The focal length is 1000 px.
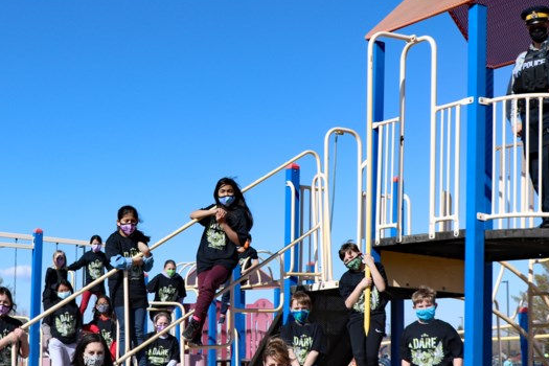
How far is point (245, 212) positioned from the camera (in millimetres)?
10314

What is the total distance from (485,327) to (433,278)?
752 mm

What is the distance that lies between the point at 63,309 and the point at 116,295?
1.05 metres

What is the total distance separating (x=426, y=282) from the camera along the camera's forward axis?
10394mm

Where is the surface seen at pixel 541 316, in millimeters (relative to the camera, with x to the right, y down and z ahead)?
(11422, 5732, 43761)

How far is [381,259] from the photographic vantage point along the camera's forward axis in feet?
32.3

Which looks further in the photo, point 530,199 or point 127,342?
point 127,342

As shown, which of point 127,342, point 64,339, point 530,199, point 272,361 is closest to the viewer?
point 272,361

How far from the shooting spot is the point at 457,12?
38.7 ft

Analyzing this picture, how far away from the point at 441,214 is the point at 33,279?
7537 millimetres

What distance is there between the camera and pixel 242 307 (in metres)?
13.4

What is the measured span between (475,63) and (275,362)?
11.1 ft

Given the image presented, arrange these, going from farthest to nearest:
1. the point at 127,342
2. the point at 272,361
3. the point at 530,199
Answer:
the point at 127,342 → the point at 530,199 → the point at 272,361

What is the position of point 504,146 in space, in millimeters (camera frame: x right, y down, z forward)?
(1936, -304, 8584)

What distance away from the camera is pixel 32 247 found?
49.8ft

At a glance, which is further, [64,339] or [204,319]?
[64,339]

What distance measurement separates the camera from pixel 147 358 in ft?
38.7

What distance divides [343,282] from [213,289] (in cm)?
140

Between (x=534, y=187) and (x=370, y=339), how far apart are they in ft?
6.67

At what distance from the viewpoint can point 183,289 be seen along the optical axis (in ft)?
45.4

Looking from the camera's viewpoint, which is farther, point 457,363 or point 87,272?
point 87,272

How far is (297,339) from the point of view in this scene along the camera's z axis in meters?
9.64

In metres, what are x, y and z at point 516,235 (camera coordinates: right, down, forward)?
(2.07, 0.46, 8.76)
